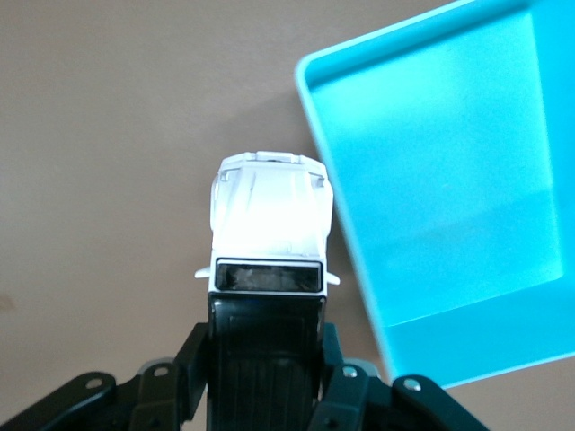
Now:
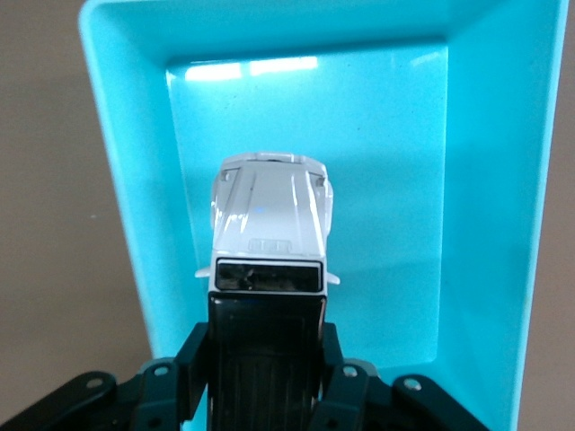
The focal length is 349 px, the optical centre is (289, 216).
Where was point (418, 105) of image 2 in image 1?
[513, 65]
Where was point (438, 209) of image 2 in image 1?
[545, 146]
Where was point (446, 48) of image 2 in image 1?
[529, 13]
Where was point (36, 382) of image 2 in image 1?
hidden
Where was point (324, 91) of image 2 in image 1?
[433, 74]
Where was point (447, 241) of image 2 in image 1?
[559, 171]
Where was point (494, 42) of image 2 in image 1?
out of view
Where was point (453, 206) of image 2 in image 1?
[560, 140]
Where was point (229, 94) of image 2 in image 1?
[360, 97]
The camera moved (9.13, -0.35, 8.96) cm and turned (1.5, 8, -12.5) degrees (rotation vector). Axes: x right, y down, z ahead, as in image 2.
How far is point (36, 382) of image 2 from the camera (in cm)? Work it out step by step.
Match in image 1: hidden, so can't triangulate
Depth by eye ≈ 32.7 cm
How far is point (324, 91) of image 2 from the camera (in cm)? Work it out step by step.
Match in image 1: (433, 74)
Lens distortion: small
Without the rotation = (433, 74) rotated by (-1.5, -8, 12.5) degrees = (402, 119)
Parallax in x = 402 − 324 = 78 px
Pixels from centre = 402 − 289 = 113 px
Depth = (focal length × move right − pixels from centre × move ahead) ÷ parallax = (349 × 9.13 − 113 × 8.96) ÷ 78 = (3186.37 − 1012.48) ÷ 78 = 2173.89 ÷ 78 = 27.9 cm
